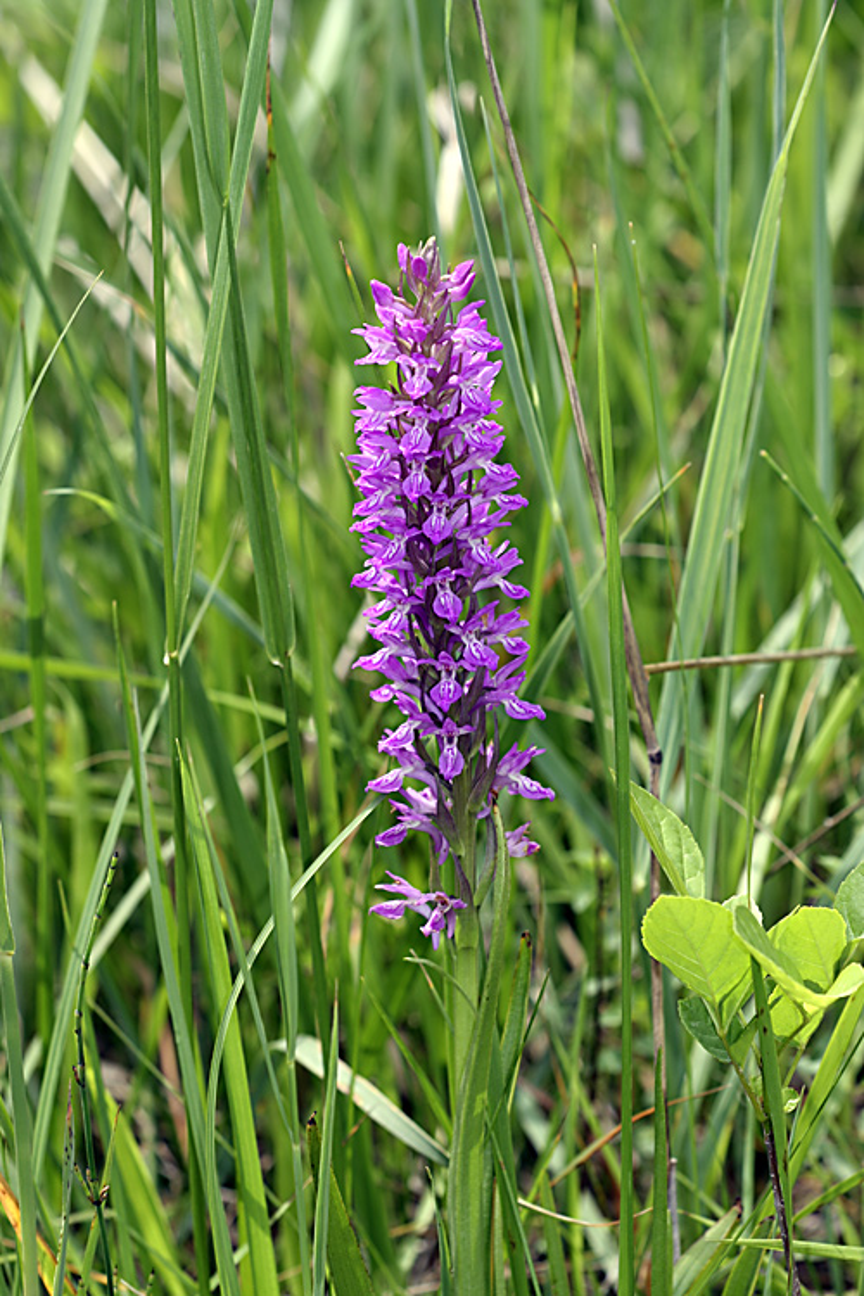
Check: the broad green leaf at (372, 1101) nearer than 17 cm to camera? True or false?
false
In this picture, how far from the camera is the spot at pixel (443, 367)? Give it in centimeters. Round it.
The spot at pixel (443, 367) sits about 27 cm away.
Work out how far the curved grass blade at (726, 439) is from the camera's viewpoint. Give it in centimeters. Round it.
Maybe 33 cm.
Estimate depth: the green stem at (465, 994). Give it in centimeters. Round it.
About 28 cm from the camera.
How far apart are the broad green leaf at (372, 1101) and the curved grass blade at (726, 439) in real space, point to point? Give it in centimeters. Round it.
Just about 15 cm.
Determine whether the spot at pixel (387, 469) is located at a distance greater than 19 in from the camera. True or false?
false
